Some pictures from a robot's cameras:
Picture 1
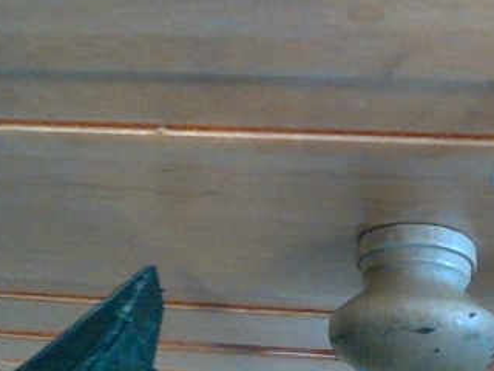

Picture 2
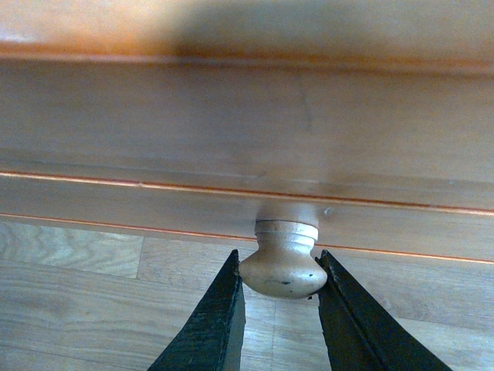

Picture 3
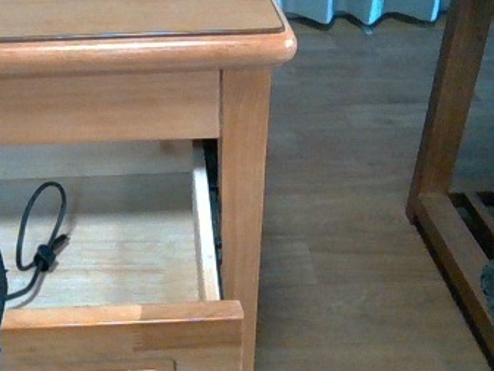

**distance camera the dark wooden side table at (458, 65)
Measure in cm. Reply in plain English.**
Roughly 84.0 centimeters from the viewpoint.

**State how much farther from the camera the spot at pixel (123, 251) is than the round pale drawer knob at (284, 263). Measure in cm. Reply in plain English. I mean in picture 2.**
35.2 centimeters, approximately.

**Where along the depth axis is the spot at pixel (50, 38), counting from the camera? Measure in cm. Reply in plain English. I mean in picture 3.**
Maybe 39.2 centimeters.

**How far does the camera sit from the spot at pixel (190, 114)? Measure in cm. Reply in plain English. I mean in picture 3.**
Roughly 44.2 centimeters.

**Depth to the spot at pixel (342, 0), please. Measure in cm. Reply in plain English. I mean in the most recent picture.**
Looks like 164.8 centimeters.

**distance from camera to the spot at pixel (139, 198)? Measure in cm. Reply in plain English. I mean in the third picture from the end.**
About 9.0 centimeters from the camera.

